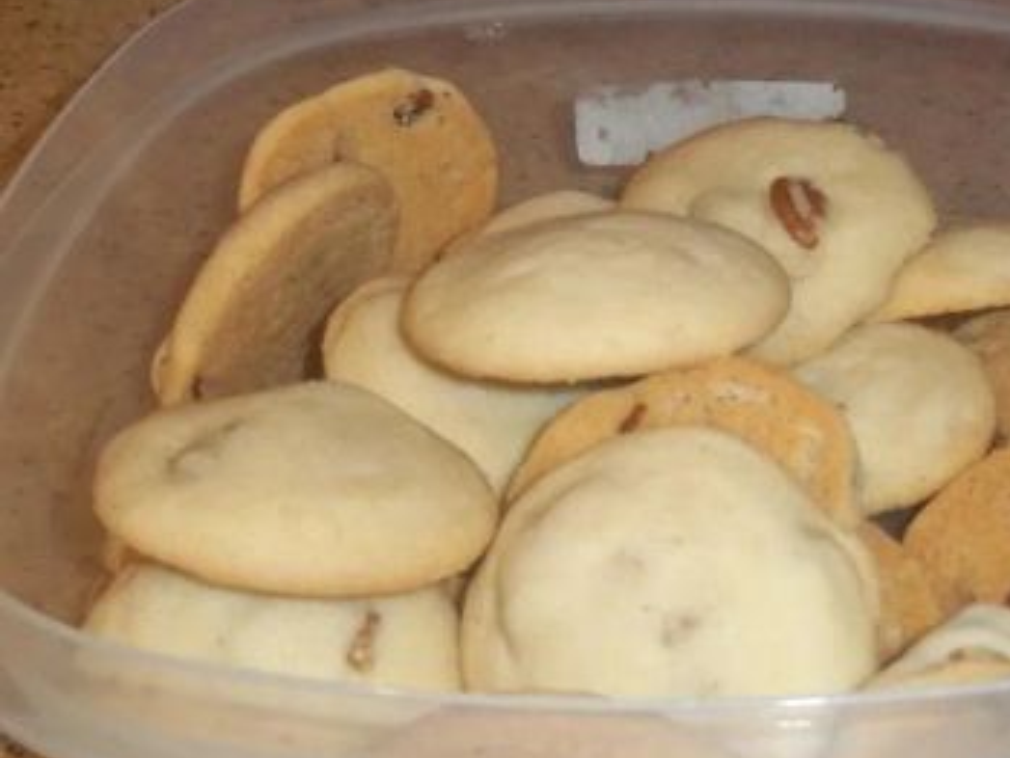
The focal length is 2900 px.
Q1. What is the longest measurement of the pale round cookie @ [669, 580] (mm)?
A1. 63 mm

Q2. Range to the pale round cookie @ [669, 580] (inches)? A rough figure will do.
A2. 18 in

